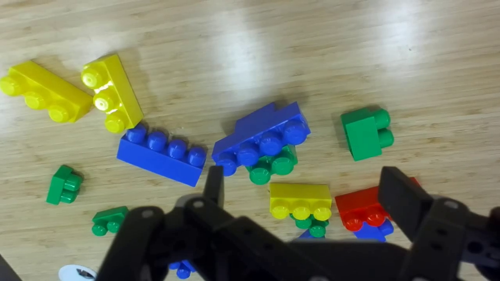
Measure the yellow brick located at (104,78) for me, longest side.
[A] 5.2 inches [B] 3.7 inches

[B]

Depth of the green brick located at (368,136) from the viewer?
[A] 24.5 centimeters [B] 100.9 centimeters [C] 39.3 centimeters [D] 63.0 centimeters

[C]

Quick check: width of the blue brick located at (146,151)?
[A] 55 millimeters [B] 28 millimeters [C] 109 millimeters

[A]

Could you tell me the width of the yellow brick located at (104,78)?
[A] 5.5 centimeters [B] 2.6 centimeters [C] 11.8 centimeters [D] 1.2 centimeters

[A]

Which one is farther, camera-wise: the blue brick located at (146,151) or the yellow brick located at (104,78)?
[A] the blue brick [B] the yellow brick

[A]

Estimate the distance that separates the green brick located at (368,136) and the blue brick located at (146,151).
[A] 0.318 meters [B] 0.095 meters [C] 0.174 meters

[A]

